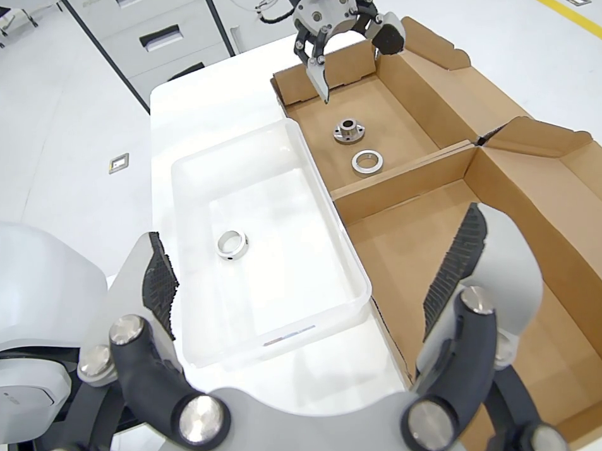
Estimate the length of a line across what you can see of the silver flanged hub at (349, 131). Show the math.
Real size ≈ 5.4 cm
Endpoints: (333, 131), (364, 131)
Size in the image = 364 − 333 = 31 px
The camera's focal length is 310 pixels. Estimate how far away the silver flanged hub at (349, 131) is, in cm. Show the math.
Depth = focal length × real size / size in the image = 310 × 5.4 / 31 = 54.0 cm
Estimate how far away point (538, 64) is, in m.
1.53
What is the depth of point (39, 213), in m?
1.59
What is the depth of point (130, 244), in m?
1.34
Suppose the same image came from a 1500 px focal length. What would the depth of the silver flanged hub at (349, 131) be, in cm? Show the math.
Depth = focal length × real size / size in the image = 1500 × 5.4 / 31 = 261.3 cm
